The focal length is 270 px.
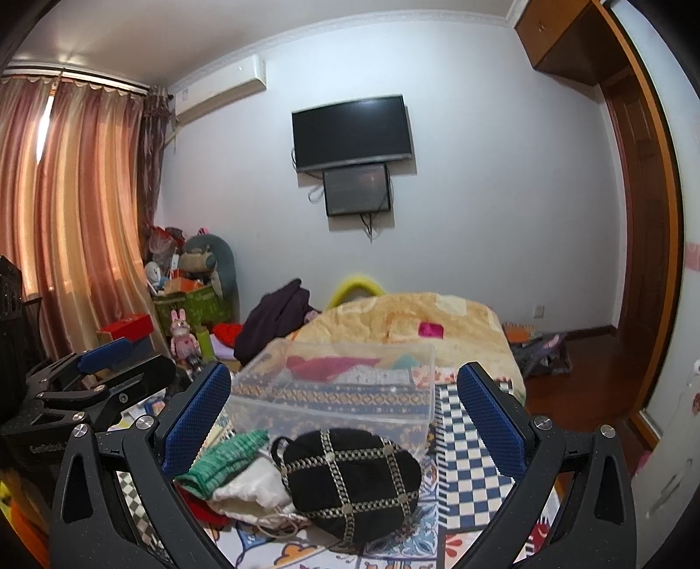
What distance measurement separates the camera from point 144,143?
1543 mm

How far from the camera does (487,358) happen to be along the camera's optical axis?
0.669 meters

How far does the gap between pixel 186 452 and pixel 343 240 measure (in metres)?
1.693

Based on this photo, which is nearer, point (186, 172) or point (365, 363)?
point (365, 363)

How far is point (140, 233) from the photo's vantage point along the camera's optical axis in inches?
66.64

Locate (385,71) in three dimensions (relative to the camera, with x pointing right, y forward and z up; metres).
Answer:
(0.293, 1.352, 1.467)

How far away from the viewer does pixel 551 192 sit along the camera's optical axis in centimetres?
131.9

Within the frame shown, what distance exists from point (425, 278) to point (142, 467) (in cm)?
172.9

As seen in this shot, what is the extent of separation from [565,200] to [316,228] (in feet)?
5.779

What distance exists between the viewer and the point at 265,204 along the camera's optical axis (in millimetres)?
1764

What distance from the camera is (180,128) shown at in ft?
5.734

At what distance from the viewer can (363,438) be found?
0.201 m

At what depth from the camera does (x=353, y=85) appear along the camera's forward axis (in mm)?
1425

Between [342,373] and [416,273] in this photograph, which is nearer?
[342,373]

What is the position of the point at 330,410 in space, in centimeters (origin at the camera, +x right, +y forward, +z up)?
(-1.6, 36.5, -17.3)

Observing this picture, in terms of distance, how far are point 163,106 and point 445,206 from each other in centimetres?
250.2

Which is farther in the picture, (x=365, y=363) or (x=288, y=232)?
(x=288, y=232)

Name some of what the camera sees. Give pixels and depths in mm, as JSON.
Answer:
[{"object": "box", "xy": [337, 394], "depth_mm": 402}, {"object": "black hat", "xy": [350, 477], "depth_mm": 178}]
